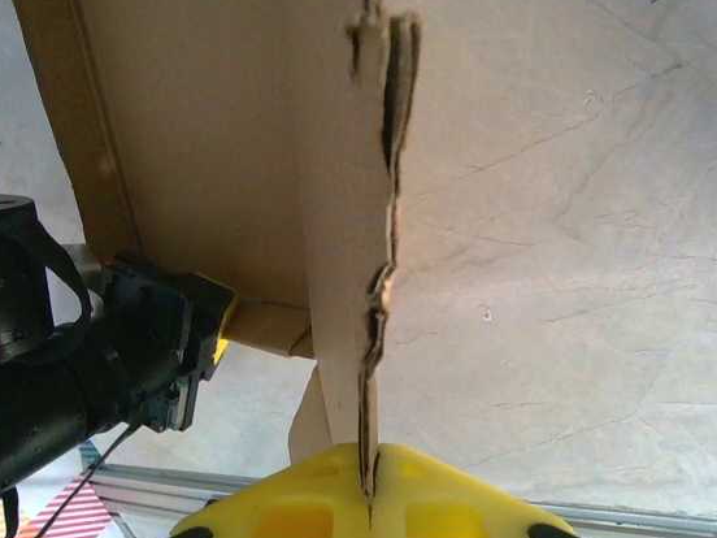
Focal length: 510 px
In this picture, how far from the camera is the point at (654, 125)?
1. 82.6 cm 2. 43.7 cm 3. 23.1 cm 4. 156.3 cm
3
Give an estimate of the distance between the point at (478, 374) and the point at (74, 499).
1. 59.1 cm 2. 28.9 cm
1
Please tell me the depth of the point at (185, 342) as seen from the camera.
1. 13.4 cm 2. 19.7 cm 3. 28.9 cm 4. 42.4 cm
3
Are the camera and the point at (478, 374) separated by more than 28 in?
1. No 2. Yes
1
